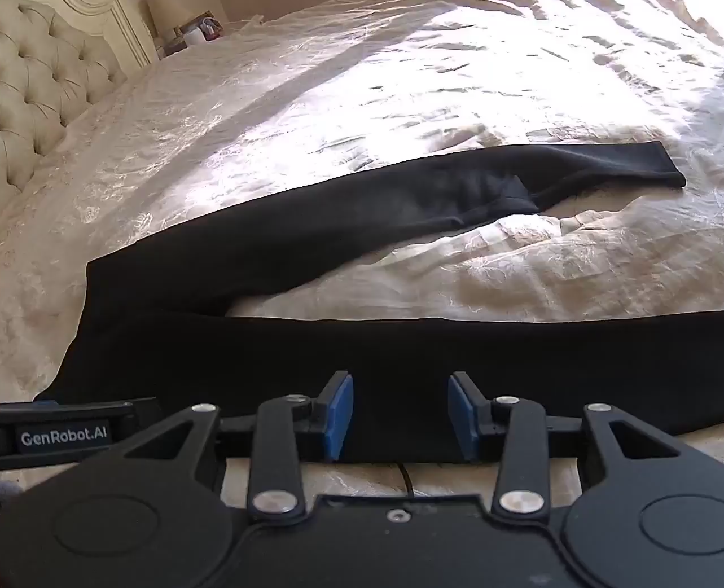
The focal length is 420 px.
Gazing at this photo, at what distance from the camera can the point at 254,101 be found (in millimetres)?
819

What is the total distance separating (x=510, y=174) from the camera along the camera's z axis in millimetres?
432

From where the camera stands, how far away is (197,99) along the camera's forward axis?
964 mm

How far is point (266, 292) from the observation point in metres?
0.442

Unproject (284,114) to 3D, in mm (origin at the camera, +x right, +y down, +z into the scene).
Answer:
(-148, -327, 717)

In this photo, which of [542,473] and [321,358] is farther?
[321,358]

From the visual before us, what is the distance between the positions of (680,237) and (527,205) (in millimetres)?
162

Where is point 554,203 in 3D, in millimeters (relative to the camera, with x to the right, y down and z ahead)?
(198, -93, 393)

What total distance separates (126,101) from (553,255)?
1264 millimetres

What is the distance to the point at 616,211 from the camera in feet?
1.160

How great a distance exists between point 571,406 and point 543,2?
0.971 meters

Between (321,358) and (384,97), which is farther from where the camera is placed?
(384,97)

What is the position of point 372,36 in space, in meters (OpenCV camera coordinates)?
(0.012, -0.631, 0.897)

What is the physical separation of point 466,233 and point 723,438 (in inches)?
11.84

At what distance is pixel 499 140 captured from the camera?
477mm

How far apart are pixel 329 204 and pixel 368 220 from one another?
6.4cm

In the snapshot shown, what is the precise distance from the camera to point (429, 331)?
34.1 cm

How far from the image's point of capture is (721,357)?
0.759ft

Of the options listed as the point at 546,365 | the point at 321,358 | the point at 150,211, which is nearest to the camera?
the point at 546,365

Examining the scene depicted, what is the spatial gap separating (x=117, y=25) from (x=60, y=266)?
1351 millimetres

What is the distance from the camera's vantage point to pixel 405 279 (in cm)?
39.0

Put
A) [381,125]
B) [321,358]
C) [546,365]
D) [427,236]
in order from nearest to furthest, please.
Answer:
[546,365]
[321,358]
[427,236]
[381,125]

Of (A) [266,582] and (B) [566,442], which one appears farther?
(B) [566,442]
